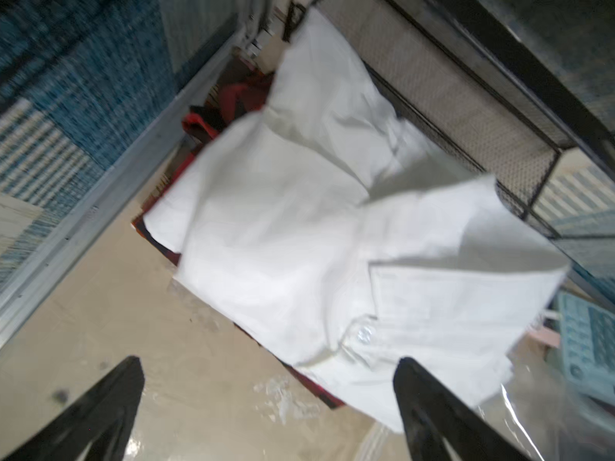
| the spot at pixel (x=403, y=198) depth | 7.3 inches |
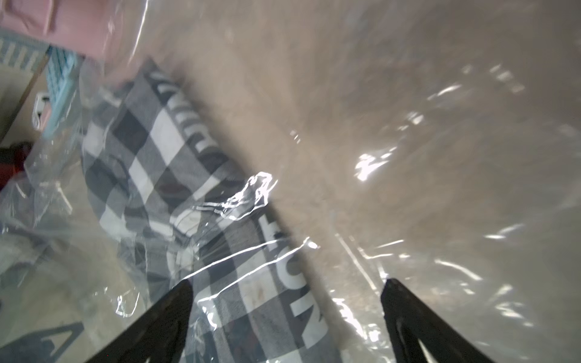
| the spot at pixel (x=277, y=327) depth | 6.9 inches |
